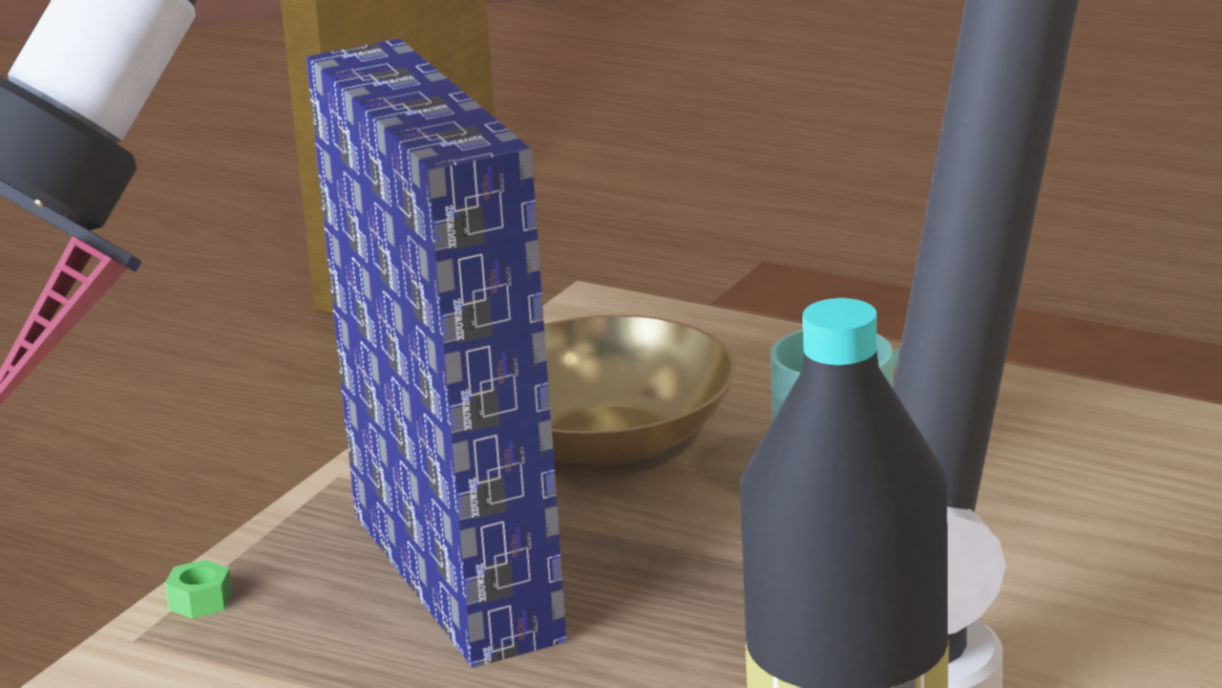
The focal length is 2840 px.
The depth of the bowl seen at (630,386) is 1.80 metres.
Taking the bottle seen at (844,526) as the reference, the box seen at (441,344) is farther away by 0.28 metres.
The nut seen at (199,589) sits 1.58 metres from the camera.
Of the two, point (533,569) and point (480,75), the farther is point (480,75).
